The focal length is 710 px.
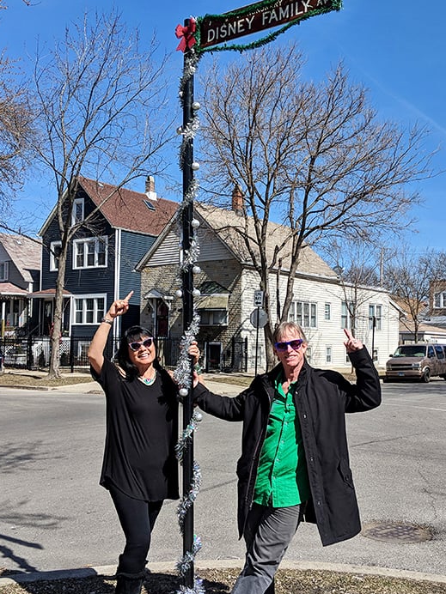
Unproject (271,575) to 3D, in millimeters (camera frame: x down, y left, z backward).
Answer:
(1562, -274, -3937)

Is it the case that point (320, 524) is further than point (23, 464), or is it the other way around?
point (23, 464)

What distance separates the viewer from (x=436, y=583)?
4990mm

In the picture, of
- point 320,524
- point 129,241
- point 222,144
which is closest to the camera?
point 320,524

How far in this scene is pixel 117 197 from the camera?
4287 cm

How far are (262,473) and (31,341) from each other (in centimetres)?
3161

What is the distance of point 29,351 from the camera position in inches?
1346

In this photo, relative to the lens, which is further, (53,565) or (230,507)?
(230,507)

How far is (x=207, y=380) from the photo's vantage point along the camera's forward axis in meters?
28.5

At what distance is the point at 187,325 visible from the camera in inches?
170

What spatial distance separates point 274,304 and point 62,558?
3163 centimetres

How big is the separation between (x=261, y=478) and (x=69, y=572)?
205 cm

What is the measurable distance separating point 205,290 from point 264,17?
30336 mm

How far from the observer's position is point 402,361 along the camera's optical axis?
3444cm

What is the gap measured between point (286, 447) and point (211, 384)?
22.4m

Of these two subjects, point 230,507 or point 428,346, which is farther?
point 428,346

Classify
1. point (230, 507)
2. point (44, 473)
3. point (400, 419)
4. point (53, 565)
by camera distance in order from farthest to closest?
point (400, 419) > point (44, 473) > point (230, 507) > point (53, 565)

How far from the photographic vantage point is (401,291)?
57.3 m

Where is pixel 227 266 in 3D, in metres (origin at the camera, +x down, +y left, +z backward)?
(-1.50, -0.21, -34.80)

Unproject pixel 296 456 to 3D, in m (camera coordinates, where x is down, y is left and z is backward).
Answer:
(0.91, -0.42, -4.02)

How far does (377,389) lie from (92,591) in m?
2.39

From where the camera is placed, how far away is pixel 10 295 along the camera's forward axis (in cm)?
4358

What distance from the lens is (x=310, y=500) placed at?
4.01 metres
